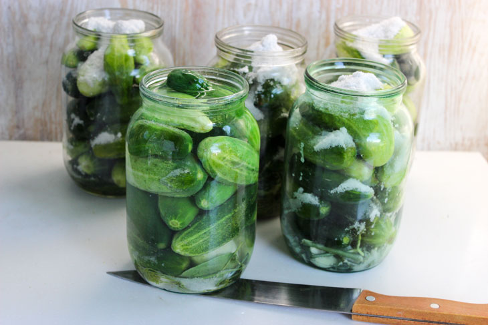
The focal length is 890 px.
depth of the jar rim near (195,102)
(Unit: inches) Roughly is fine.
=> It's about 26 inches away.
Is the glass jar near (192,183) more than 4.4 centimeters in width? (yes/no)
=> yes
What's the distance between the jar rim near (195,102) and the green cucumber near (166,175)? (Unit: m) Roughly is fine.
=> 0.06 meters or so.
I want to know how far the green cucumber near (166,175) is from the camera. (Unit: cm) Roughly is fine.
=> 68 centimeters.
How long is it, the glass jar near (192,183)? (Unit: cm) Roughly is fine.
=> It comes to about 18 centimeters.
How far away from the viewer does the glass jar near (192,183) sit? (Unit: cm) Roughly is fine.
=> Roughly 68 centimeters from the viewpoint.
